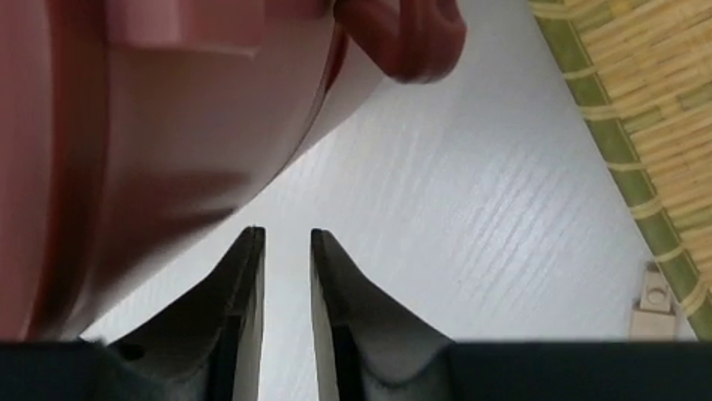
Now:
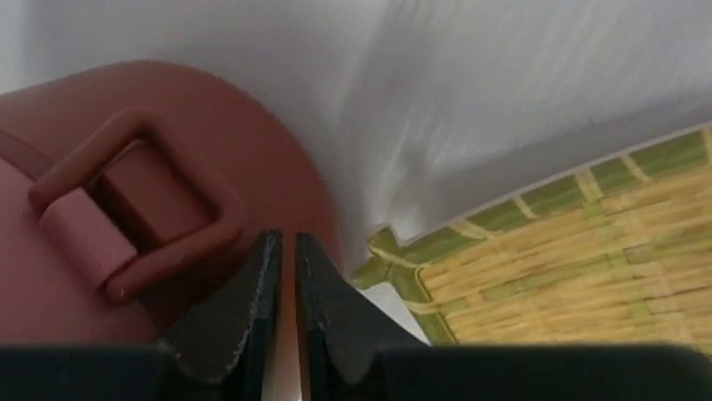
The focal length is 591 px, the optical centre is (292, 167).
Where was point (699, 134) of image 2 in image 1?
out of view
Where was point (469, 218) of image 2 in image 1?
out of view
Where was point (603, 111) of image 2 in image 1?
out of view
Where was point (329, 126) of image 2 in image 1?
out of view
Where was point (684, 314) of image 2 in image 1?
out of view
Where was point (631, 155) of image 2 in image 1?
out of view
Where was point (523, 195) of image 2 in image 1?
out of view
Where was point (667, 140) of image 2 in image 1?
out of view
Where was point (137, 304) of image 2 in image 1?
moved
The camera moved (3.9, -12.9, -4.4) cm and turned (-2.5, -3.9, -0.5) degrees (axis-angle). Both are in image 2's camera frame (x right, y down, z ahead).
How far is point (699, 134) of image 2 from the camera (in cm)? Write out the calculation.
Same point in image 1: out of view, so can't triangulate
Estimated depth ~ 14.2 cm
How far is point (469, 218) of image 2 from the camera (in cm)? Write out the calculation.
Same point in image 1: out of view, so can't triangulate
Estimated depth ~ 17.1 cm
